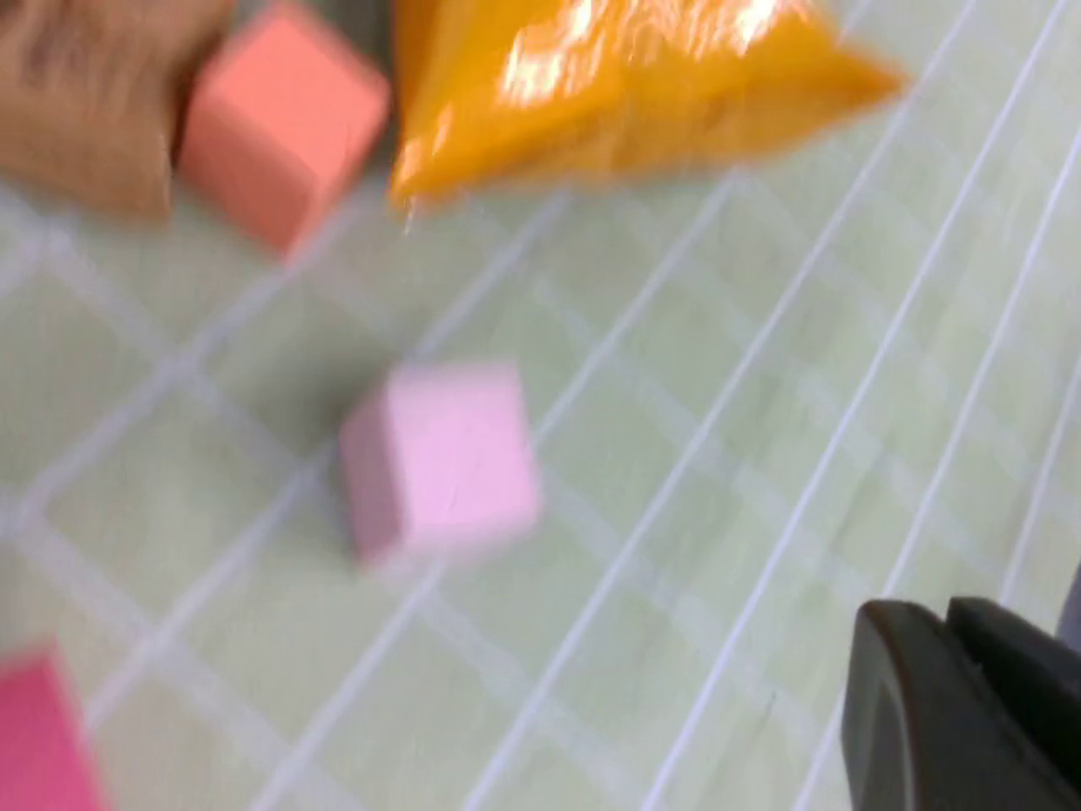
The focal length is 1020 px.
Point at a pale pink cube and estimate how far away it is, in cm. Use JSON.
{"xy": [443, 458], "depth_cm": 23.8}
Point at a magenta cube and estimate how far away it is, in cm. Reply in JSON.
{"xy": [34, 744], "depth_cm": 20.6}
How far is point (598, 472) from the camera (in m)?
0.30
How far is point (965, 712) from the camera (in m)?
0.09
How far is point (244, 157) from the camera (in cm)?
25.2
